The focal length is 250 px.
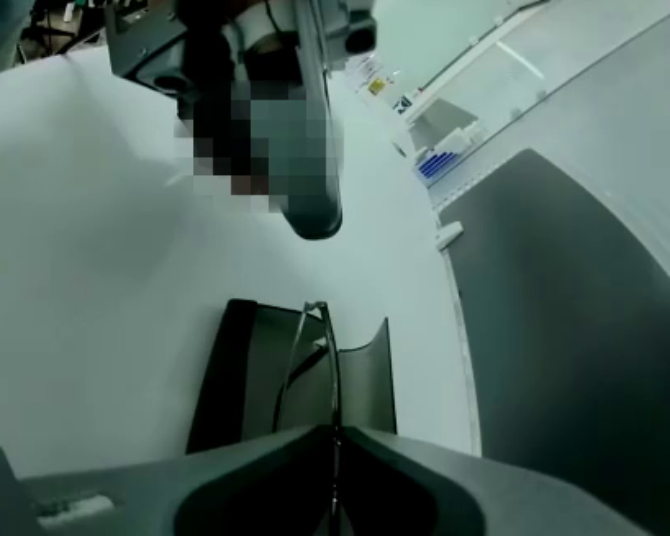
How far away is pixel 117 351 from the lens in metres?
0.108

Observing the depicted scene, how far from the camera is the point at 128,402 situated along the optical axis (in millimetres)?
98

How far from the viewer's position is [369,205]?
1.207 feet

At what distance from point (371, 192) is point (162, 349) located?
1.180 ft

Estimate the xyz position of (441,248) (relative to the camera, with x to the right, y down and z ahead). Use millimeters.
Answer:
(198, -39, 443)

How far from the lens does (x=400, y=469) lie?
6.0 cm

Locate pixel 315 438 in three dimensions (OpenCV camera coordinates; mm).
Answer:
(-8, 67, 84)

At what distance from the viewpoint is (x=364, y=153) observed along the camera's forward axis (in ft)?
1.596

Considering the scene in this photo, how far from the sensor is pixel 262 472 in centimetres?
5.4

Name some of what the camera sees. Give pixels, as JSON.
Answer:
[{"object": "thin wire glasses", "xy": [333, 364]}, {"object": "open dark glasses case", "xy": [230, 381]}, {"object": "white table", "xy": [59, 259]}]

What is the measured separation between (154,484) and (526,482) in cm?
9.7

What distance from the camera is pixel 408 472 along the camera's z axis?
5.7cm

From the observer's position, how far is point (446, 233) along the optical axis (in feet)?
1.468
